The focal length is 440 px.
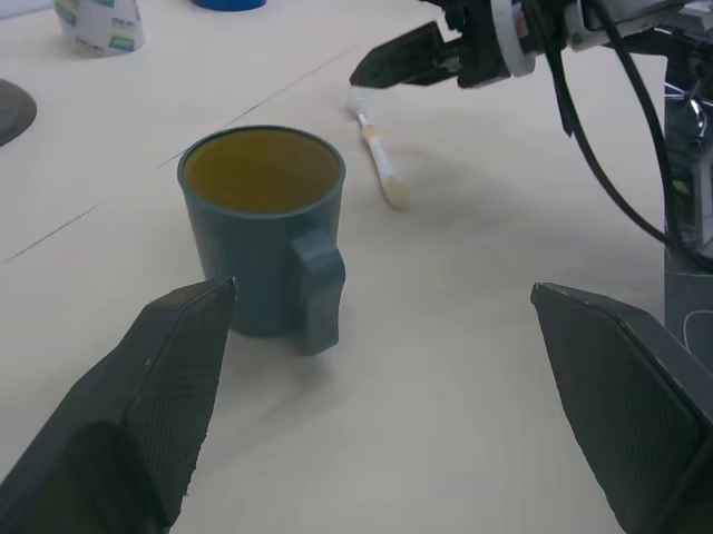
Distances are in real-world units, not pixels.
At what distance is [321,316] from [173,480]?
14.4 cm

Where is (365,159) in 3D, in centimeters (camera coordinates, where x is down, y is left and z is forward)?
(-9.9, -0.9, 39.4)

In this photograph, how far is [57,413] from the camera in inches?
2.26

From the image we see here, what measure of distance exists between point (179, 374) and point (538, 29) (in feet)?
0.901

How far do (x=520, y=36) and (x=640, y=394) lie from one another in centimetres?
25.6

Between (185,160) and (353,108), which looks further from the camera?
(353,108)

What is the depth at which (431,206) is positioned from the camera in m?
0.357

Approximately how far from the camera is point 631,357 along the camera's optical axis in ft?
0.220

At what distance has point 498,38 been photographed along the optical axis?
0.259 metres

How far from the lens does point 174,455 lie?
6.9 centimetres

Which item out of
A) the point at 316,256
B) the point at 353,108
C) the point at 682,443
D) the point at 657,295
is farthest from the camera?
the point at 353,108

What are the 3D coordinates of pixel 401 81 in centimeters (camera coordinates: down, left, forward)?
(-13.6, -3.3, 31.6)

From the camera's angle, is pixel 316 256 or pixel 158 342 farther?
pixel 316 256

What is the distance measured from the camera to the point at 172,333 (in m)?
0.068

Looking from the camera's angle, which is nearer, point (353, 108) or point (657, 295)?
point (657, 295)

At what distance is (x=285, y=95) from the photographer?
0.466 meters

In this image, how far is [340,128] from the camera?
16.74 inches

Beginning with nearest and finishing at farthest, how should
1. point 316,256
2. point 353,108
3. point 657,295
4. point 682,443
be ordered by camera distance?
1. point 682,443
2. point 316,256
3. point 657,295
4. point 353,108

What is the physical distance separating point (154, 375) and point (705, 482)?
7.5 centimetres

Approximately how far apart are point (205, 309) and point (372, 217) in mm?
269

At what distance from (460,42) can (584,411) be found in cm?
26.6

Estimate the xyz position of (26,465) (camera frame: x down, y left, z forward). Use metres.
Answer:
(0.024, 0.040, 0.052)

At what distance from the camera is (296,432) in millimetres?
226
